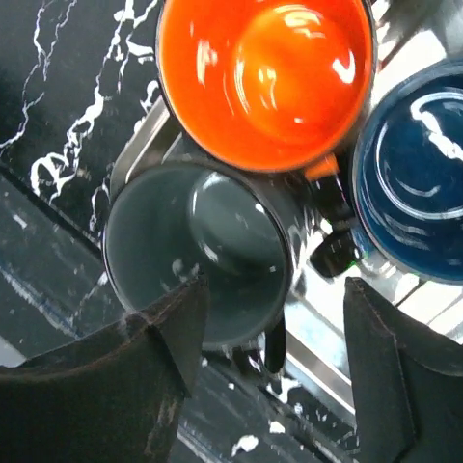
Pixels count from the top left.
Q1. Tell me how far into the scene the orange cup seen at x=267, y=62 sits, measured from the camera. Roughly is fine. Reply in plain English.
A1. The range from the camera to the orange cup seen at x=267, y=62 is 227 mm.

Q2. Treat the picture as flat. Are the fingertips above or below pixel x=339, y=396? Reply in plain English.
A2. The fingertips appear above pixel x=339, y=396 in the picture.

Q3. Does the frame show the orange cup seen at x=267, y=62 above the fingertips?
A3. Yes.

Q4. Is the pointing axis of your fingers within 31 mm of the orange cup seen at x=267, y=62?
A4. yes

